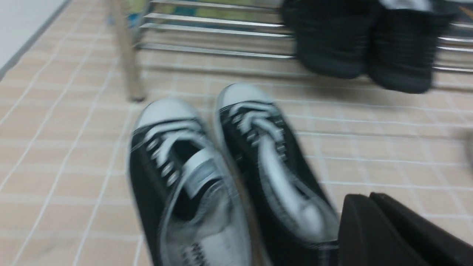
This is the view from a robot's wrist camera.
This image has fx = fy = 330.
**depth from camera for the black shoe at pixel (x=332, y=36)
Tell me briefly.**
Roughly 15.3 inches.

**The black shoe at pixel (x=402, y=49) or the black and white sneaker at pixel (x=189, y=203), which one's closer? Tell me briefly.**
Pretty sure it's the black and white sneaker.

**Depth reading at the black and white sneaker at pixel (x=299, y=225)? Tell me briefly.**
About 10.5 inches.

